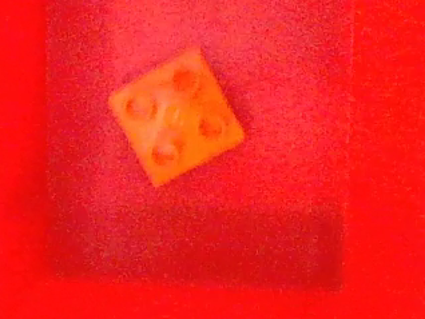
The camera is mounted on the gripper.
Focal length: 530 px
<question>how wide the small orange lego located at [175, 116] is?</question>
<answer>Around 3.3 centimetres.</answer>
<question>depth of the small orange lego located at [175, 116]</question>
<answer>Around 16.4 centimetres.</answer>
